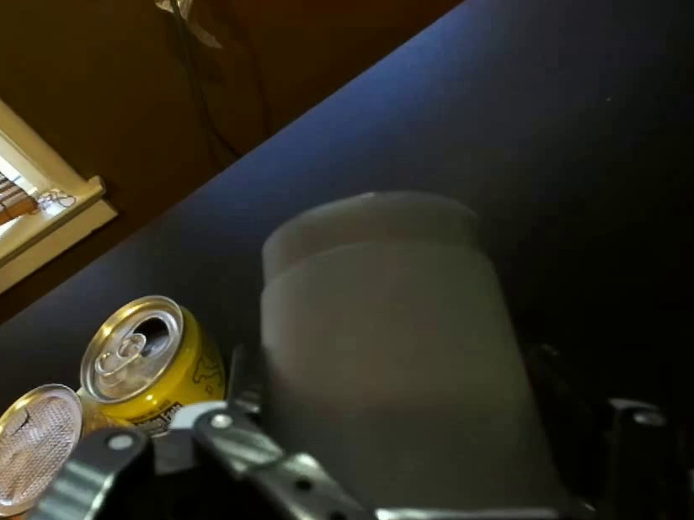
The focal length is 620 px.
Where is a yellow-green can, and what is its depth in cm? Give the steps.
Location: (153, 363)
Endpoints: (92, 398), (203, 334)
Apparent size = √((203 - 92)² + (398 - 334)²) = 128 px
Real size ≈ 5.4 cm
Distance = focal length · real size / apparent size = 620 · 5.4 / 128 = 26.2 cm
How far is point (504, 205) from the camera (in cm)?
39.3
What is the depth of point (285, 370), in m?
0.142
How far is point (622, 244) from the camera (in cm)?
34.0
